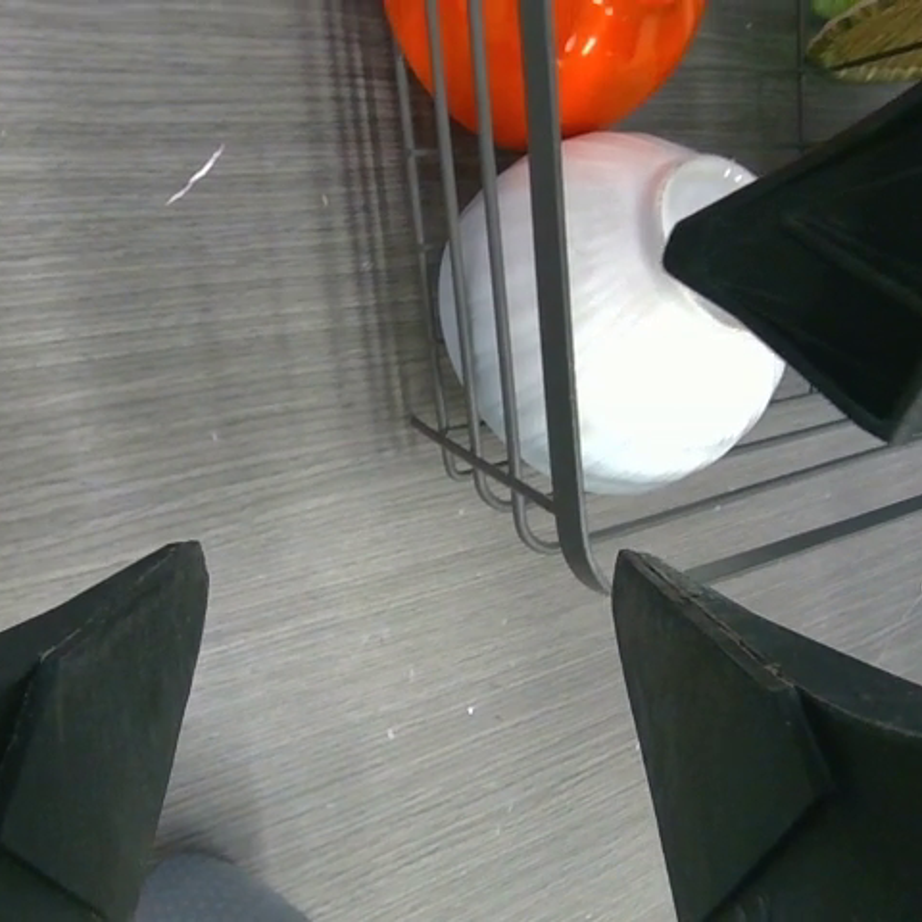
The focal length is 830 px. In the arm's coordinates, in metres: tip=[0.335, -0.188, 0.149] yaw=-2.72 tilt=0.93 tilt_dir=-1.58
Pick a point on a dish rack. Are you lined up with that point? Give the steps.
Dish rack: pixel (479, 460)
Going straight down, the gripper lands at: (208, 500)
Gap right in the image ≈ 0.075 m
Gap up in the image ≈ 0.013 m
Image right, in the arm's axes = (cos(yaw), sin(yaw)) = (cos(-2.72), sin(-2.72)) = (-0.912, -0.409)
Image up, in the arm's axes = (-sin(yaw), cos(yaw)) = (0.409, -0.912)
Move = gap right × image right + gap up × image up = 0.075 × (-0.912, -0.409) + 0.013 × (0.409, -0.912) = (-0.063, -0.043) m
Target = tip + move = (0.335, -0.188) + (-0.063, -0.043) = (0.272, -0.231) m
Distance to move = √((-0.063)² + (-0.043)²) = 0.076 m
Lined up (within 0.02 m)? 0.076 ≥ 0.02, so no
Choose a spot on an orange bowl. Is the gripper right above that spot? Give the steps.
Orange bowl: pixel (604, 47)
Going straight down, the gripper lands at: (208, 500)
Gap right in the image ≈ 0.096 m
Gap up in the image ≈ 0.132 m
Image right, in the arm's axes = (cos(yaw), sin(yaw)) = (cos(-2.72), sin(-2.72)) = (-0.912, -0.409)
Image up, in the arm's axes = (-sin(yaw), cos(yaw)) = (0.409, -0.912)
Move = gap right × image right + gap up × image up = 0.096 × (-0.912, -0.409) + 0.132 × (0.409, -0.912) = (-0.034, -0.160) m
Target = tip + move = (0.335, -0.188) + (-0.034, -0.160) = (0.301, -0.348) m
Distance to move = √((-0.034)² + (-0.160)²) = 0.164 m
Lined up (within 0.02 m)? 0.164 ≥ 0.02, so no
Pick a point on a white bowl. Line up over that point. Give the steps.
White bowl: pixel (677, 375)
Going straight down, the gripper lands at: (208, 500)
Gap right in the image ≈ 0.109 m
Gap up in the image ≈ 0.038 m
Image right, in the arm's axes = (cos(yaw), sin(yaw)) = (cos(-2.72), sin(-2.72)) = (-0.912, -0.409)
Image up, in the arm's axes = (-sin(yaw), cos(yaw)) = (0.409, -0.912)
Move = gap right × image right + gap up × image up = 0.109 × (-0.912, -0.409) + 0.038 × (0.409, -0.912) = (-0.084, -0.079) m
Target = tip + move = (0.335, -0.188) + (-0.084, -0.079) = (0.251, -0.267) m
Distance to move = √((-0.084)² + (-0.079)²) = 0.115 m
Lined up before moving (within 0.02 m)? 0.115 ≥ 0.02, so no
